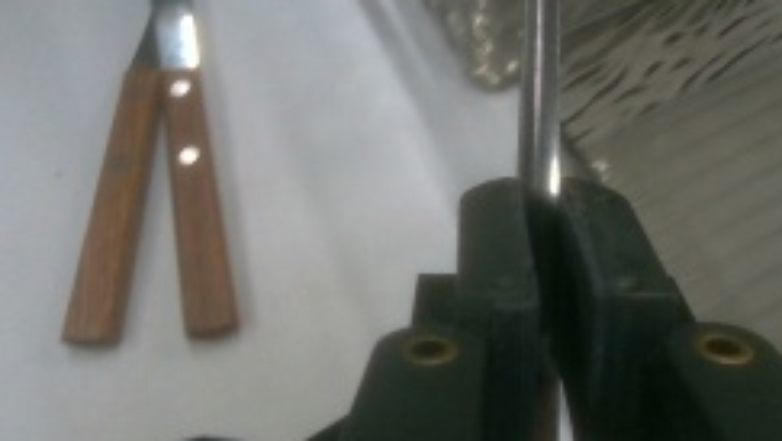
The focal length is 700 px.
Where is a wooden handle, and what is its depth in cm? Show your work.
Pixel: (98, 294)
Edges: (89, 343), (150, 69)
Size in pixels = √((150 - 89)² + (343 - 69)²) = 281 px
Actual size ≈ 9.6 cm
Depth = focal length · actual size / size in pixels = 700 · 9.6 / 281 = 23.9 cm
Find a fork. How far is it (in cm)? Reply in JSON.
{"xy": [162, 88], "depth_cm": 25.0}
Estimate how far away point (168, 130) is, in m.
0.244
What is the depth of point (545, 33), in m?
0.086
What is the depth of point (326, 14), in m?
0.275
